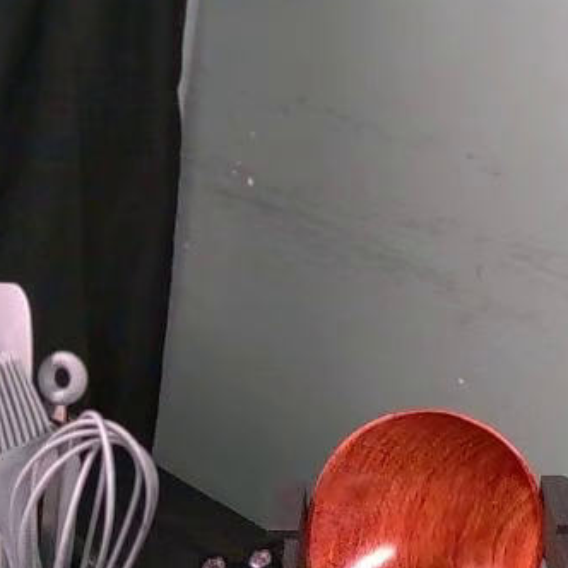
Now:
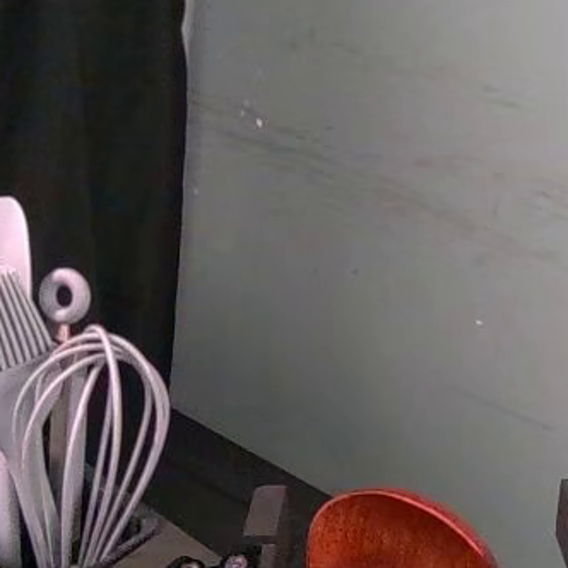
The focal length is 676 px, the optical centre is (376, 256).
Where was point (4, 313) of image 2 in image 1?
[6, 399]
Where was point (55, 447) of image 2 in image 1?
[47, 519]
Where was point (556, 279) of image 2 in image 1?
[537, 340]
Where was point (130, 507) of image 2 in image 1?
out of view
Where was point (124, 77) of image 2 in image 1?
[120, 137]
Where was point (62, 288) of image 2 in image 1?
[61, 370]
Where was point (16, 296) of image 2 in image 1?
[18, 382]
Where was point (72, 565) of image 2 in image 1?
out of view
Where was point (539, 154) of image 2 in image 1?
[520, 220]
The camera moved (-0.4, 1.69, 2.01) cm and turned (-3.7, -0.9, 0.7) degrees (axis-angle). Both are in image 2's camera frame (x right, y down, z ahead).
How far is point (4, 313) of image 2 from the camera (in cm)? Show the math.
Match in image 1: (6, 399)
Lens distortion: small
Without the rotation = (6, 399) rotated by (3.7, 0.9, -0.7) degrees = (25, 357)
Shift in y = 357 - 313 = 44 px
Pixels from centre = 357 - 256 = 101 px
Depth = (focal length · move down - pixels from centre · move ahead) / shift = (676 · 1.69 - 101 · 2.01) / 44 = (1142.44 - 203.01) / 44 = 939.43 / 44 = 21.4 cm
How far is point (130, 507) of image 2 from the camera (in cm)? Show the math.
Match in image 1: out of view, so can't triangulate
Depth by eye ≈ 22.2 cm
